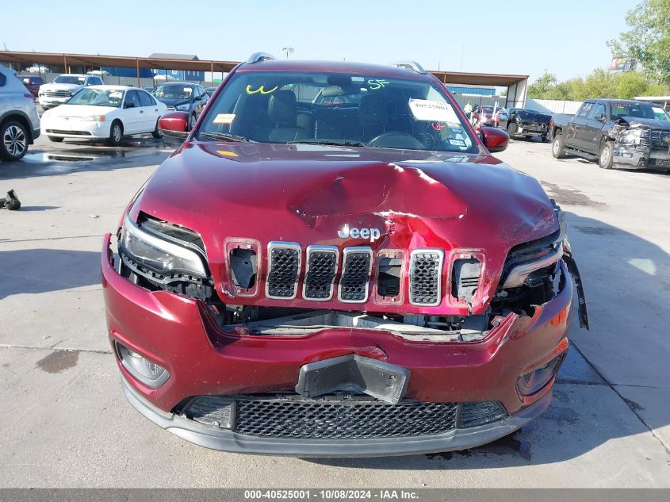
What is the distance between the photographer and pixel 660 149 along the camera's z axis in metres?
12.4

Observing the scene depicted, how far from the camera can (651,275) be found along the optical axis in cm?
532

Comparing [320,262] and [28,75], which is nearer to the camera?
[320,262]

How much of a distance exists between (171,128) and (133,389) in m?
2.18

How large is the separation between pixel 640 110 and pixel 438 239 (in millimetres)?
14206

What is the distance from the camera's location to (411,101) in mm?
3695

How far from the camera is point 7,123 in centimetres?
990

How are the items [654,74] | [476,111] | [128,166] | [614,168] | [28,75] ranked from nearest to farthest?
[128,166] < [614,168] < [476,111] < [28,75] < [654,74]

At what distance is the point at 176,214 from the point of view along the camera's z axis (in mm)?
2129

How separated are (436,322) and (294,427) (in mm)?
703

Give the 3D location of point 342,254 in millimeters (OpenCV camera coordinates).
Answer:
(30, 15, 2049)

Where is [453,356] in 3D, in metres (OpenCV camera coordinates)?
(0.43, 0.39, 1.99)

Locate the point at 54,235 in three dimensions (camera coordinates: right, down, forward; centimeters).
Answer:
(-292, -16, 562)

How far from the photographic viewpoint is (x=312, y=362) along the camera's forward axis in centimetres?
190

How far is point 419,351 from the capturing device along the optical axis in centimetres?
197

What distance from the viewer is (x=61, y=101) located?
854 inches

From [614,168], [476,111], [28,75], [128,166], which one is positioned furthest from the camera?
[28,75]

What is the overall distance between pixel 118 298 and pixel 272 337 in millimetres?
666

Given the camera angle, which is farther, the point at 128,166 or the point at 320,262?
the point at 128,166

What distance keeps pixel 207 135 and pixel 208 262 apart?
4.81ft

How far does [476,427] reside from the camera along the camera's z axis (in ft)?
7.16

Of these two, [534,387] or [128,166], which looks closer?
[534,387]

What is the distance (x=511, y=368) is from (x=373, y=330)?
21.8 inches
